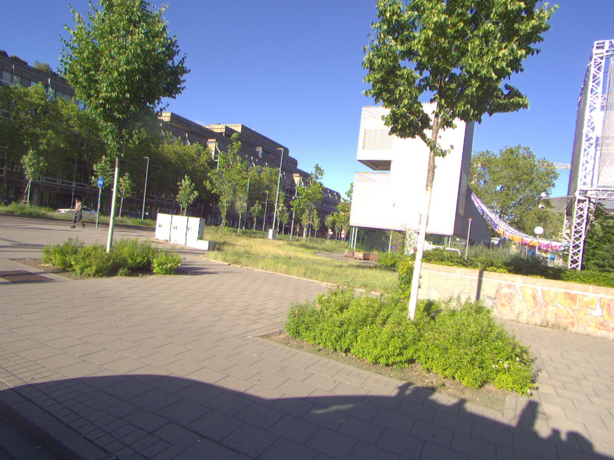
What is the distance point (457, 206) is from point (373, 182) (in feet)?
25.3

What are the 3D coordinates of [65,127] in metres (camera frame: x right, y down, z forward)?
(-35.99, -14.76, 57.75)

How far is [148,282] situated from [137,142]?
3.38 m

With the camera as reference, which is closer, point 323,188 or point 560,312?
point 560,312

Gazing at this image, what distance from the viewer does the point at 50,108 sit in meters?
52.7

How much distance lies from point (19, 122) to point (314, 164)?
4247 centimetres

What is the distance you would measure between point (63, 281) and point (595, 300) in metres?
9.99

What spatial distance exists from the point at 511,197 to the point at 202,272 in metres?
66.5

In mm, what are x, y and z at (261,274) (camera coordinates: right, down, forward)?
(-1281, 1193, 10580)

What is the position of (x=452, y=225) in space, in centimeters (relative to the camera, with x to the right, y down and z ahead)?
(1206, -32, 3116)

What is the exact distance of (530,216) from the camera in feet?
209

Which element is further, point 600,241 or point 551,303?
point 600,241

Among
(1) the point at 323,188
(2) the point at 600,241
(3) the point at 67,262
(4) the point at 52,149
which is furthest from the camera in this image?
(4) the point at 52,149

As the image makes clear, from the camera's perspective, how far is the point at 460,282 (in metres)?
8.43

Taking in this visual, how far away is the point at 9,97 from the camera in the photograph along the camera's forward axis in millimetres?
48490

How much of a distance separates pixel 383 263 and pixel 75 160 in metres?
56.4

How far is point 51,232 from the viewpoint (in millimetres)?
18097

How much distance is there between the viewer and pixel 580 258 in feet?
45.3

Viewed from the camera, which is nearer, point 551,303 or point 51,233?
point 551,303

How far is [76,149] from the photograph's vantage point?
190ft

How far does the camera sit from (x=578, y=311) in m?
7.28

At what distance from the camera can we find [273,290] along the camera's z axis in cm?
814

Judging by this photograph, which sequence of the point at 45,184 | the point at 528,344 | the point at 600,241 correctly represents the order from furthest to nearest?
the point at 45,184 > the point at 600,241 > the point at 528,344
